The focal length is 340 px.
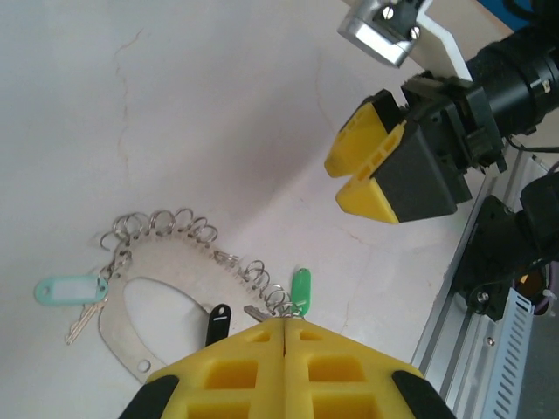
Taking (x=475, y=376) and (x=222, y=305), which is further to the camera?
(x=475, y=376)

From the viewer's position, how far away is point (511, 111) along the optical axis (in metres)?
0.204

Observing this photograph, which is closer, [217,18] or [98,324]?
[98,324]

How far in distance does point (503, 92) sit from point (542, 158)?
1.898ft

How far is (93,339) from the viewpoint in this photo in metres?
0.256

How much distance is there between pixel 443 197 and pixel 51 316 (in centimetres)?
28.4

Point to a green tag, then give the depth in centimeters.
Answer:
(300, 287), 33.3 centimeters

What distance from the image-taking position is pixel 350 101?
1.693ft

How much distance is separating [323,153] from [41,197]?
12.10 inches

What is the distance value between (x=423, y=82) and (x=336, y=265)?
0.674 ft

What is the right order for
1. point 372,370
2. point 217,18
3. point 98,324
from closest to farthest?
point 372,370 < point 98,324 < point 217,18

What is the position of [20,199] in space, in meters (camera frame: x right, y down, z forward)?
(-0.217, -0.008, 0.284)

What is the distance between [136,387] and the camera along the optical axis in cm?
25.2

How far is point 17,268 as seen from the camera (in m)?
0.260

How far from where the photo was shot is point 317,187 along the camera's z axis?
411 mm

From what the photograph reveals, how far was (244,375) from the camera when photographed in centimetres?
7.3

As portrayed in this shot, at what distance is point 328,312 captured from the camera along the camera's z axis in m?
0.338

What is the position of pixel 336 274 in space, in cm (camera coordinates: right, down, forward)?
(6.0, 6.9, 36.3)
